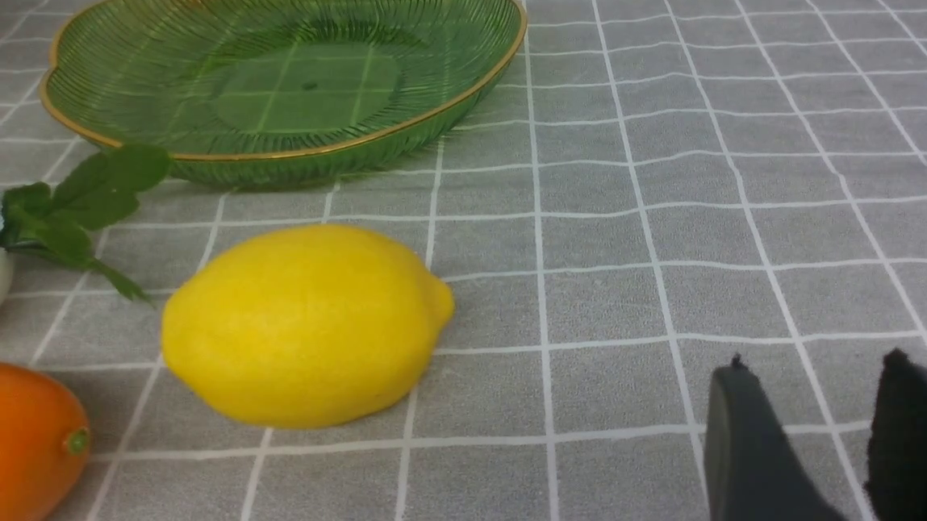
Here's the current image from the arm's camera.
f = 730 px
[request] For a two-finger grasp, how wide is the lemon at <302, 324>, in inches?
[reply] About 3.4 in, judging by the image.
